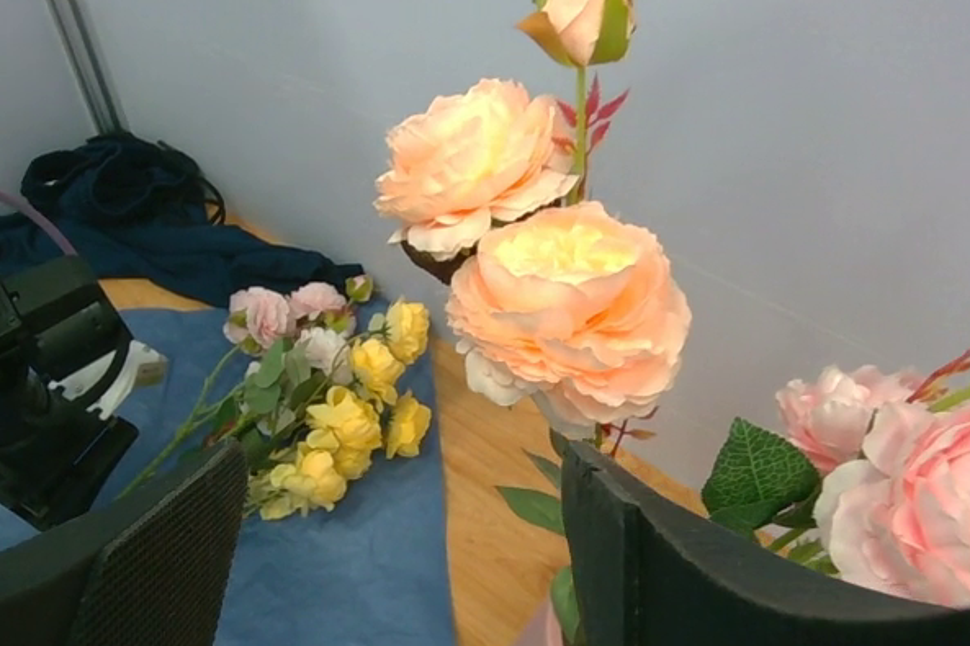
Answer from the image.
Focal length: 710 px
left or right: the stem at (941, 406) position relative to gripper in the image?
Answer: Right
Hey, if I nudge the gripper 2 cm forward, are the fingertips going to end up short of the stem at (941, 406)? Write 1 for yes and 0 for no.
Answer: 1
